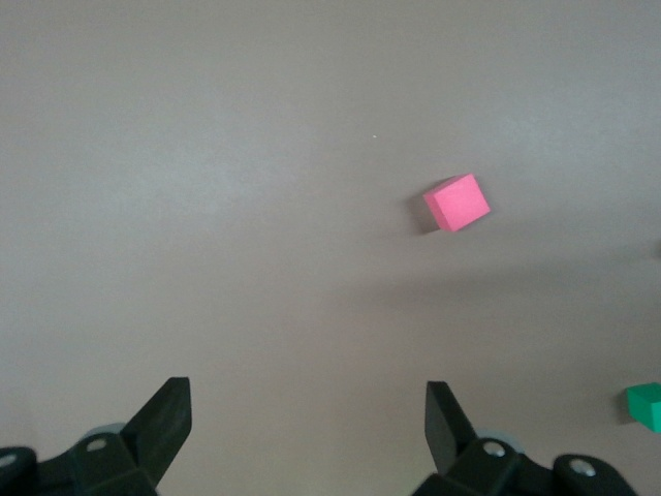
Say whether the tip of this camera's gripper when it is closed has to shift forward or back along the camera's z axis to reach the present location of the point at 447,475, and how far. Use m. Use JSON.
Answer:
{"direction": "back", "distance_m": 0.078}

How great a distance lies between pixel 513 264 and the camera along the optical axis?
61.9cm

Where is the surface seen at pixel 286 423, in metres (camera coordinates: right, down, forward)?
(-0.077, 0.280, 0.654)

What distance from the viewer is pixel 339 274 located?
0.620m

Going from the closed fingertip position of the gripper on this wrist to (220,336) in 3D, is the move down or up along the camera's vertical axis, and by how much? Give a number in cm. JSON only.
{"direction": "down", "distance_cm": 7.1}

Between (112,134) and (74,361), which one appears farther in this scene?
(74,361)

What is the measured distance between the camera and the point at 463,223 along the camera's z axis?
1.807 feet

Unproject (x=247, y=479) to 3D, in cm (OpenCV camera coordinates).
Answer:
(-14.5, 38.3, 66.8)

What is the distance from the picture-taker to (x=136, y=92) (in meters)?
0.579

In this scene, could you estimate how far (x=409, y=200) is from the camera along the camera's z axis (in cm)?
60.5

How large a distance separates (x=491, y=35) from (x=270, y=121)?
0.342 metres

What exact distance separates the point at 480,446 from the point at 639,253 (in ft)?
2.221

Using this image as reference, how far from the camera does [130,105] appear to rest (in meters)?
0.582

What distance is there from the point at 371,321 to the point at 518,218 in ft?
0.908

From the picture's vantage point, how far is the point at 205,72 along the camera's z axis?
22.67 inches

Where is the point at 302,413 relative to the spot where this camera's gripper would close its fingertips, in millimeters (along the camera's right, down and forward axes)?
(-41, 201, 487)

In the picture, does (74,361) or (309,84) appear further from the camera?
(74,361)

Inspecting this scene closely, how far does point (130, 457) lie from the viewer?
104mm

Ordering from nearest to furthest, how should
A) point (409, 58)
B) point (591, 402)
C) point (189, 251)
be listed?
point (409, 58) < point (189, 251) < point (591, 402)

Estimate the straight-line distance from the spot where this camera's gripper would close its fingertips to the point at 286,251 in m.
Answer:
0.459

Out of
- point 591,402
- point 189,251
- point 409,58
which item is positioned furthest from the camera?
point 591,402

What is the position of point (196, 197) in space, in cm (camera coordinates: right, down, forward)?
(-20.6, -8.2, 60.2)

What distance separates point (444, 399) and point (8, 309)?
2.416ft

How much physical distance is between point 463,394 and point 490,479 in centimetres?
60.9

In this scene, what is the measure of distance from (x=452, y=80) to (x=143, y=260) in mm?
538

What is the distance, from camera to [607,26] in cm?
57.1

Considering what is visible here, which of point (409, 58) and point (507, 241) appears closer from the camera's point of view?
point (409, 58)
